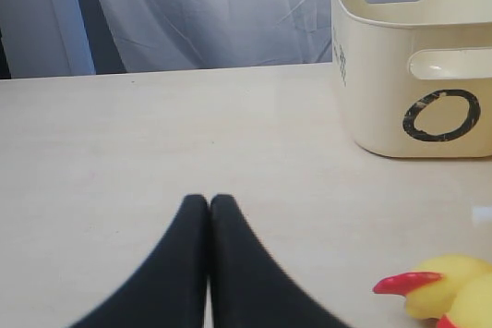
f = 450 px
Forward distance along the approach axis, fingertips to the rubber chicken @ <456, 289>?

0.109 meters.

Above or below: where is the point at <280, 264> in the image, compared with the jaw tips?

Below.

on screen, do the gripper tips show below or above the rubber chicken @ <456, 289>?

Above.

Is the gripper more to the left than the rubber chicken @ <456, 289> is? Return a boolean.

True

